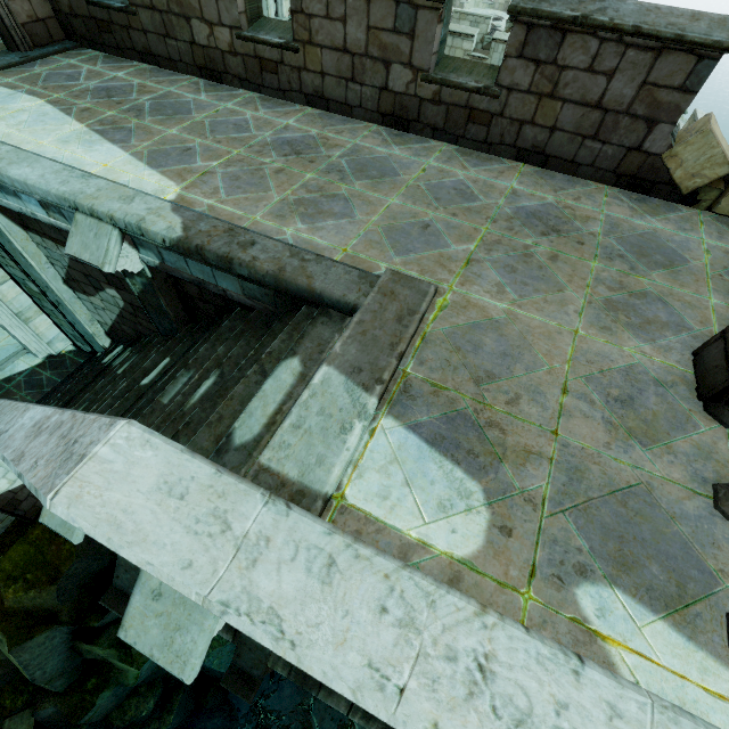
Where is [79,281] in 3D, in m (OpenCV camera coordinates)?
(-5.38, -1.56, 6.88)

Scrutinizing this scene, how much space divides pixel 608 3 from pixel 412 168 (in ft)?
9.01

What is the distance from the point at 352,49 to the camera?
17.6ft

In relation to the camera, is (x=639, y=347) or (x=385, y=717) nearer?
(x=385, y=717)

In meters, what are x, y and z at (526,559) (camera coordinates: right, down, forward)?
(1.04, 1.25, 2.34)

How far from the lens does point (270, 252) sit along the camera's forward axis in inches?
151

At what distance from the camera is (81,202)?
13.7 feet

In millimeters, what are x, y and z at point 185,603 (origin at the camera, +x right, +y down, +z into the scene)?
(-1455, 1936, 2957)

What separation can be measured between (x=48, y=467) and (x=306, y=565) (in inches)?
44.9

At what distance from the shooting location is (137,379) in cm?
538

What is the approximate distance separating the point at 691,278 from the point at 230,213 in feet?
17.5

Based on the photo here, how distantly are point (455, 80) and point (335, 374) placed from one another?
4.82 meters

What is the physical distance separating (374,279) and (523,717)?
3253mm

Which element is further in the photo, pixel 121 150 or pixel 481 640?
pixel 121 150

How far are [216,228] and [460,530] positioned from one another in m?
3.80

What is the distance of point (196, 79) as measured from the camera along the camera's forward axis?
6676mm

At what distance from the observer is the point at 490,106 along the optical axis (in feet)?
16.9

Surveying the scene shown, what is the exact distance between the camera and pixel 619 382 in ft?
10.5

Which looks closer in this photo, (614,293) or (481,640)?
(481,640)

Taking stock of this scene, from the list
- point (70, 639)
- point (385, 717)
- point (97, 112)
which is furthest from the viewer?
point (70, 639)

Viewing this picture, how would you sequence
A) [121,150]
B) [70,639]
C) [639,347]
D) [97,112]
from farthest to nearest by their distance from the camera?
[70,639]
[97,112]
[121,150]
[639,347]

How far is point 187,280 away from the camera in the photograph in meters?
4.66

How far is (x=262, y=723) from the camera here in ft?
53.9
